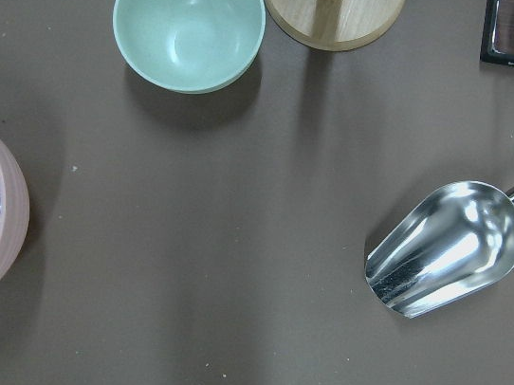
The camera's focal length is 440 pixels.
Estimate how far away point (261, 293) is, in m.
0.422
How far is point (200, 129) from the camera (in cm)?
43.7
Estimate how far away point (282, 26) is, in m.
0.446
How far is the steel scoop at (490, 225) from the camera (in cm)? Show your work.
Physical size ≈ 8.6 cm
Opposite edges: (470, 181), (510, 269)
Apparent size = √((510 − 470)² + (269 − 181)²) = 97 px
Distance from the camera = focal length × physical size ÷ apparent size = 440 × 8.6 ÷ 97 = 39.0 cm
